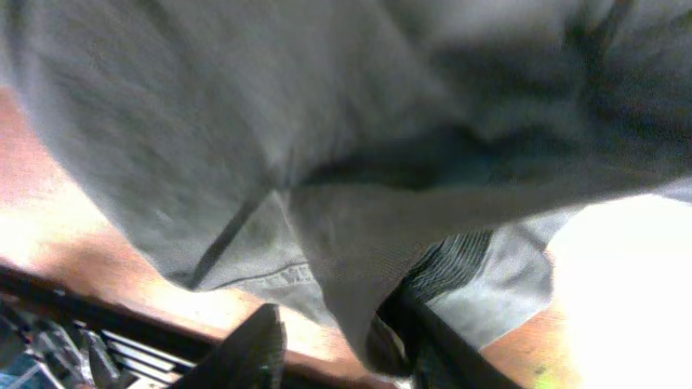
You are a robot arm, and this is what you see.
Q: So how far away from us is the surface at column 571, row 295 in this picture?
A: 144 millimetres
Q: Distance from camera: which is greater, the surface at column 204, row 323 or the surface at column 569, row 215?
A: the surface at column 204, row 323
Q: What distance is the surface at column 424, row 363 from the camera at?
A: 82 millimetres
